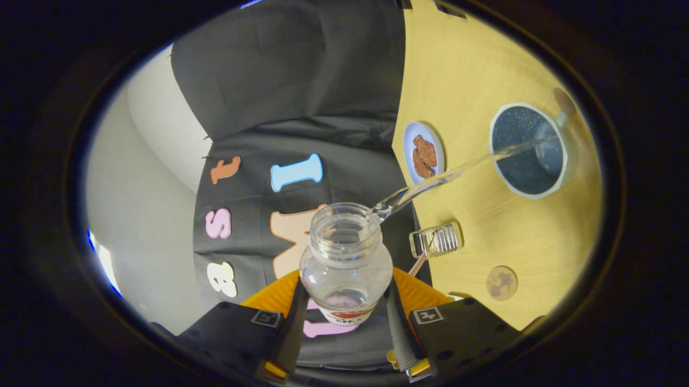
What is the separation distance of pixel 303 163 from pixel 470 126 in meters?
0.80

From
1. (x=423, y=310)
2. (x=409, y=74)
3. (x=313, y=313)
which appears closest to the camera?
(x=423, y=310)

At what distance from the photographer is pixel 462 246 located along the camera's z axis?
314 mm

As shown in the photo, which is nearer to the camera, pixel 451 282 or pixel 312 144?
pixel 451 282

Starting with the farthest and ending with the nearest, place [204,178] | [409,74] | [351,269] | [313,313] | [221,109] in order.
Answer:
[204,178], [221,109], [313,313], [409,74], [351,269]

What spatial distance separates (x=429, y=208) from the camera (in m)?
0.47

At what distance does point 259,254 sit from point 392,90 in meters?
1.14

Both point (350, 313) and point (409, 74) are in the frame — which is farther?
point (409, 74)

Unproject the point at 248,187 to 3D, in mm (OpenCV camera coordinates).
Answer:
(-577, -86, 886)

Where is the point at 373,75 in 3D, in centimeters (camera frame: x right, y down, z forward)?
(11.1, -68.1, 62.7)

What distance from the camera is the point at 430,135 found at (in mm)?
352

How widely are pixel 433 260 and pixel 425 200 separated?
215mm

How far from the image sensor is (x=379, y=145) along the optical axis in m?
0.85

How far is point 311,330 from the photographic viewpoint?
562 mm

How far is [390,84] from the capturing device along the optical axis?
674mm

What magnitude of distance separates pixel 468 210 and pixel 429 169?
0.569 feet

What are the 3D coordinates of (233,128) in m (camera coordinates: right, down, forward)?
(-0.822, -0.586, 0.945)

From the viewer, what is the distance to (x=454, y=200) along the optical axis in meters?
0.34

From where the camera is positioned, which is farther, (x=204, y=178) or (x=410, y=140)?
(x=204, y=178)

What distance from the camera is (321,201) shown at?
2.580ft

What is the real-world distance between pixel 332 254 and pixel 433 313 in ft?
0.22

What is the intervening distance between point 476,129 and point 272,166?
0.96m

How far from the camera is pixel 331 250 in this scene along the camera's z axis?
8.7 cm
